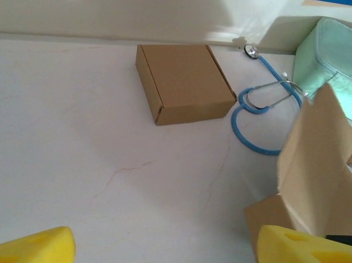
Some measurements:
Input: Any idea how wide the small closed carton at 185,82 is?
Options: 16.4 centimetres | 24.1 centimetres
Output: 16.4 centimetres
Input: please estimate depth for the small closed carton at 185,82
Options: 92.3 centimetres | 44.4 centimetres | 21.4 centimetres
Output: 44.4 centimetres
